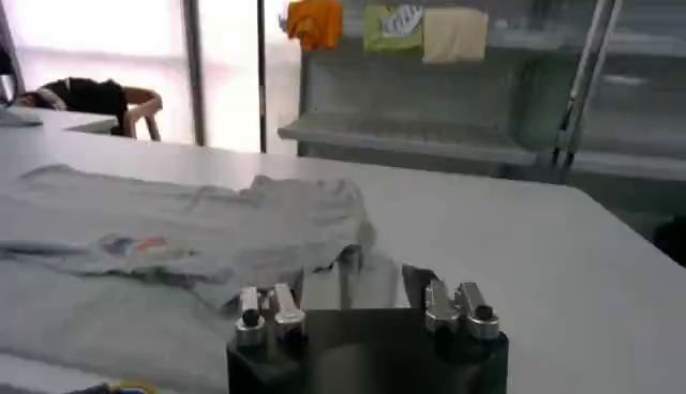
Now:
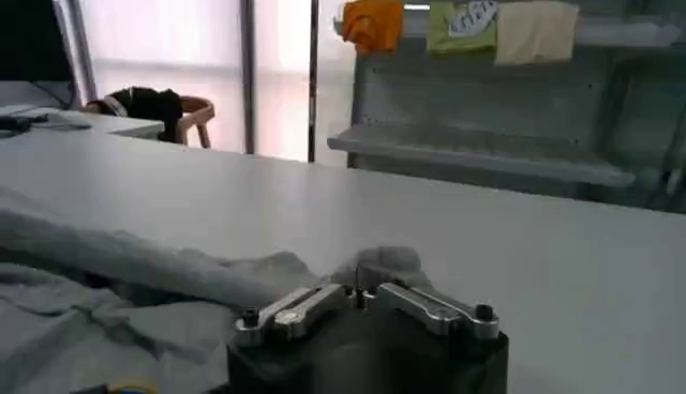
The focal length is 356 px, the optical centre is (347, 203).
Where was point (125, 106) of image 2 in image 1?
[63, 98]
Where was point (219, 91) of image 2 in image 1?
[164, 82]
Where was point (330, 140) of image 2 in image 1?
[281, 130]
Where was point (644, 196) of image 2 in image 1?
[544, 172]
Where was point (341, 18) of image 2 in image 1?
[286, 17]
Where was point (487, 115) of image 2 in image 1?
[421, 105]
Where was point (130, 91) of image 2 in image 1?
[66, 82]
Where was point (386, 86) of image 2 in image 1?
[330, 79]
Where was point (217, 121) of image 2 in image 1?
[164, 113]
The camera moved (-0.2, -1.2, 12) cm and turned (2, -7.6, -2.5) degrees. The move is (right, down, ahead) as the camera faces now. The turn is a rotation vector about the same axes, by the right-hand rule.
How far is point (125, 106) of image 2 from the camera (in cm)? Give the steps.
Same point in image 1: (63, 98)
Lens distortion: small
With the camera's turn undone = (63, 98) rotated by (-2, 7.6, 2.5) degrees = (139, 110)
Shift in x = 139 − 125 = 14 px
Pixels from centre = 139 − 347 = -208 px
Depth = (focal length × move right − pixels from centre × move ahead) / shift = (356 × (-0.2) − (-208) × 12) / 14 = (-71.2 − (-2496)) / 14 = 2424.8 / 14 = 173.2 cm
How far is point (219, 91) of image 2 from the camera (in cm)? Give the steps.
Same point in image 1: (164, 82)
Lens distortion: small
With the camera's turn undone = (164, 82) rotated by (-2, 7.6, 2.5) degrees = (227, 96)
Shift in x = 227 − 219 = 8 px, too small to triangulate
Depth by eye ≈ 199.8 cm
